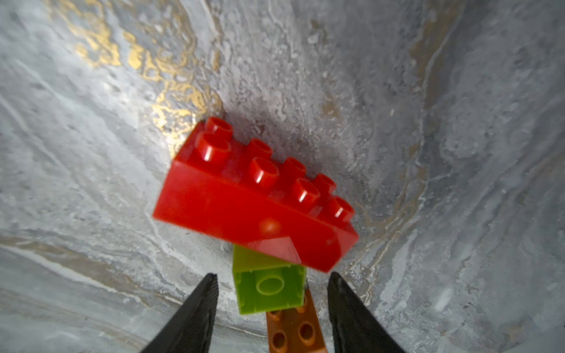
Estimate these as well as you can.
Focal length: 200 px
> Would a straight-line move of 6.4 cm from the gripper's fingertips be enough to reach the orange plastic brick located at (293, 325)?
Yep
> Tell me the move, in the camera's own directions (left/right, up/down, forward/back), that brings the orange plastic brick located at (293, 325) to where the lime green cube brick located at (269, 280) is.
1.3 cm to the left, 3.5 cm up, 2.1 cm back
